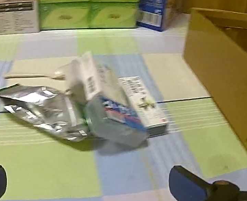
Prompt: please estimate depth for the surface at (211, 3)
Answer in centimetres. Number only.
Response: 86.5

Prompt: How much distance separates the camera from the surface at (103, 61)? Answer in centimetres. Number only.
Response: 54.7

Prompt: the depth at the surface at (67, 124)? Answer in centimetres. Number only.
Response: 35.4

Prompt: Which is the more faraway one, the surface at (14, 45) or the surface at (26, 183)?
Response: surface at (14, 45)

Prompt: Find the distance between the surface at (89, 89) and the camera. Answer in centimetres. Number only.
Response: 37.7

